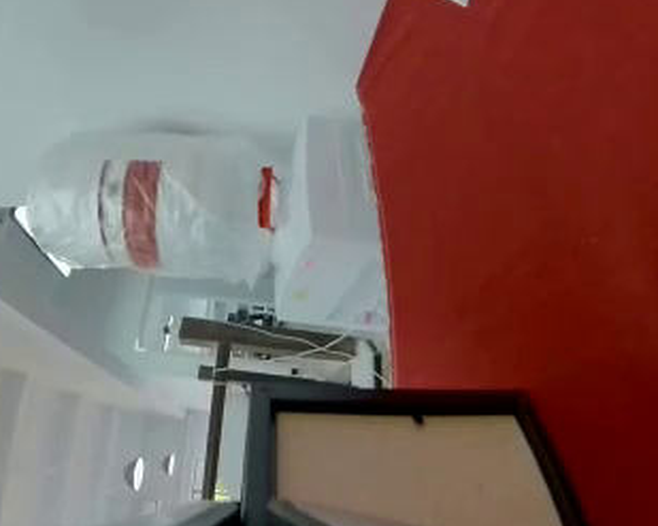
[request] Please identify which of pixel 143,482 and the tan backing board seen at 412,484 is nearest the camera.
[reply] tan backing board seen at 412,484
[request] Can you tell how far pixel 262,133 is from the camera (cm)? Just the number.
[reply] 65.6
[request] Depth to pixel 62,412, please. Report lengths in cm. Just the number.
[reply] 332.4
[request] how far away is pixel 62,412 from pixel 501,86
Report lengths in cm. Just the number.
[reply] 552.1
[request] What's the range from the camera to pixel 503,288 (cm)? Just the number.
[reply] 21.0
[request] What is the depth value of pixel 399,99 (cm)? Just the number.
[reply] 40.3
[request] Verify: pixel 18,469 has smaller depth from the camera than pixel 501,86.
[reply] No
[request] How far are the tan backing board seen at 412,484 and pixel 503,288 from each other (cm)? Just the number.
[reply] 14.3
